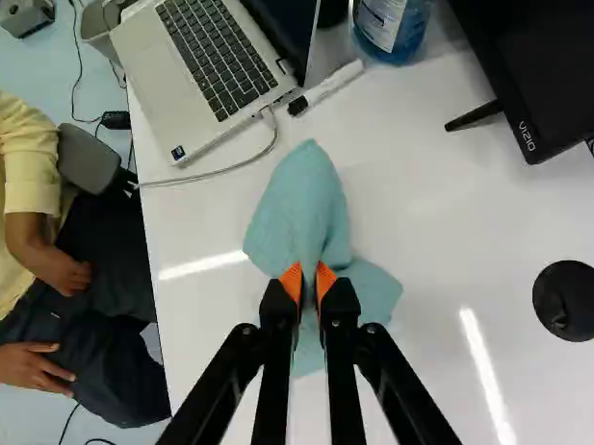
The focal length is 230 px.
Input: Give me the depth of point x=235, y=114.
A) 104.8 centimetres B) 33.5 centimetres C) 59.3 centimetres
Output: B)
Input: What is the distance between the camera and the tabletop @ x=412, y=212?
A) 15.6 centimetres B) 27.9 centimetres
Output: B)
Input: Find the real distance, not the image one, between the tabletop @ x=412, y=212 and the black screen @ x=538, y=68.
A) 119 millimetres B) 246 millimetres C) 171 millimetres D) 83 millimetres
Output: C)
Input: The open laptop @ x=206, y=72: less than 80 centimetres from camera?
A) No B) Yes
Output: B)
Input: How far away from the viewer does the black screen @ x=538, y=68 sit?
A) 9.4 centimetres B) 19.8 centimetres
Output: B)
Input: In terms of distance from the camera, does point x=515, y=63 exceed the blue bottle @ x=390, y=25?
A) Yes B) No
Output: B)
